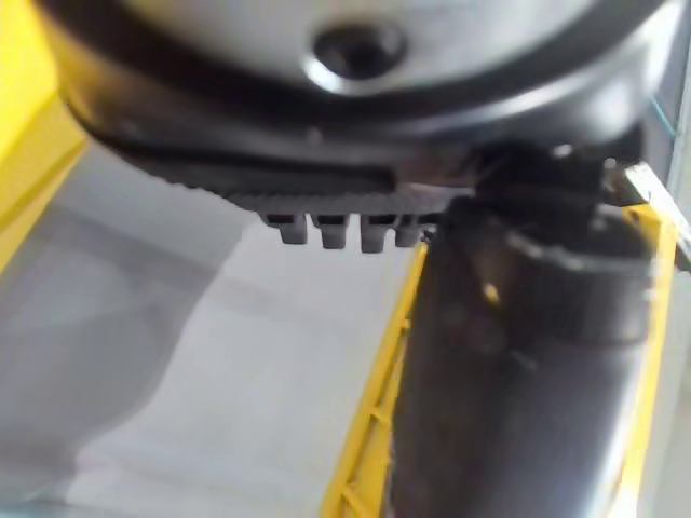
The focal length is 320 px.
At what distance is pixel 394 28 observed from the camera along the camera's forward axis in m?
0.044

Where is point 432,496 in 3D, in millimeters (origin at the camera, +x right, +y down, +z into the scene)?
(14, 42, 61)

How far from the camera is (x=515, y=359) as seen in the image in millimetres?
50

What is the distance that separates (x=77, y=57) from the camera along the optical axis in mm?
46

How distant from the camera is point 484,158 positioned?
2.13 inches

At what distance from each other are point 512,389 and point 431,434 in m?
0.018

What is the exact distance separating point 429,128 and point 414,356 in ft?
0.133

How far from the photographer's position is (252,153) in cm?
5.6

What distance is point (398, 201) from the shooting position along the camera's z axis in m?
0.067

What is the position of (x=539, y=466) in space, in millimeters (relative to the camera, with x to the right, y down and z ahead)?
(28, 30, 50)

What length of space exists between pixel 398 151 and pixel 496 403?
0.044 metres

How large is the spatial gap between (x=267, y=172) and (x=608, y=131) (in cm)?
5.8

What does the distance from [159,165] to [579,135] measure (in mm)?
72

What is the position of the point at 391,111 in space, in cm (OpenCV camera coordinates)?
(0.5, -2.6, 5.0)

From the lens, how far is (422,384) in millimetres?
61

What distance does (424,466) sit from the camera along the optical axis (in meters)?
0.061

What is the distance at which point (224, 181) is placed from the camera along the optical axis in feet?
0.207

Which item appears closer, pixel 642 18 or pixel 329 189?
pixel 642 18

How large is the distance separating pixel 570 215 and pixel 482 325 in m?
0.021
